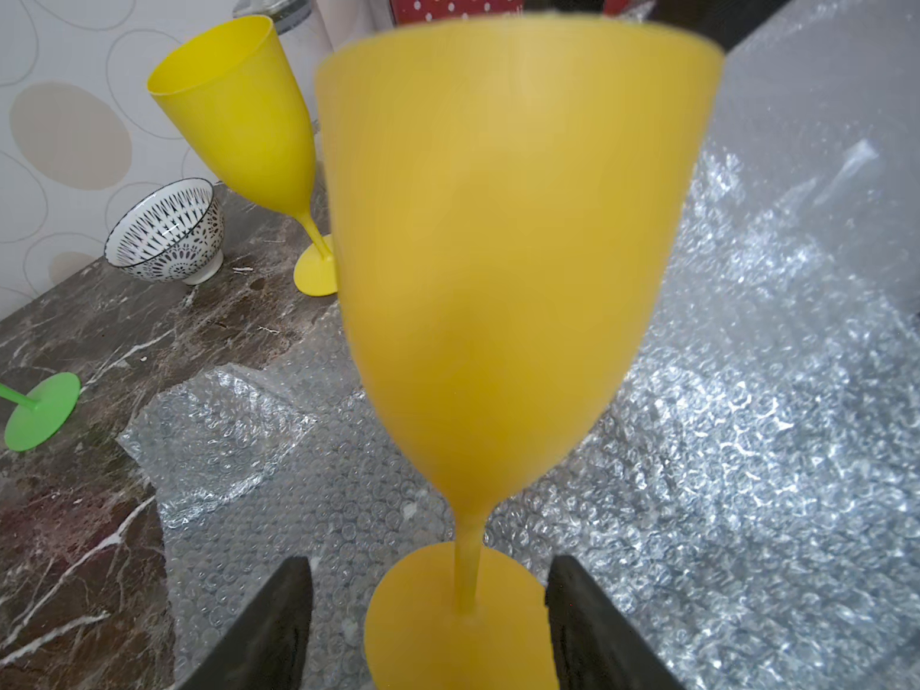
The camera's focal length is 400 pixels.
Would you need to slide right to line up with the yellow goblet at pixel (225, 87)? no
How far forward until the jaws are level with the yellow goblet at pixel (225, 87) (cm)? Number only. 19.5
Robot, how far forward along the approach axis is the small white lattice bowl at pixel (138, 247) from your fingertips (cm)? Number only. 34.1
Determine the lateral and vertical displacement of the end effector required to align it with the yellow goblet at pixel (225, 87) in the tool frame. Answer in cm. left: 11.1 and up: 11.2
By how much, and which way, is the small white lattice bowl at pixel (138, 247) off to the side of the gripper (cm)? left: 29.0
